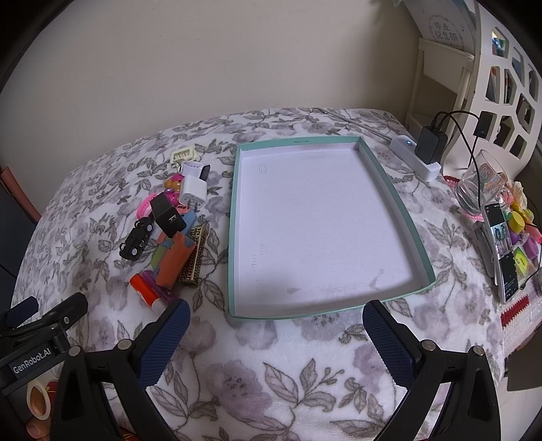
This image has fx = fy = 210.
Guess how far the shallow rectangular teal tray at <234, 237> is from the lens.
Around 24.9 cm.
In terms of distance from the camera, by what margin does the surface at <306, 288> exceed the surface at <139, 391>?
Around 18.6 cm.
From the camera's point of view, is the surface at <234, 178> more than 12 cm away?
Yep.
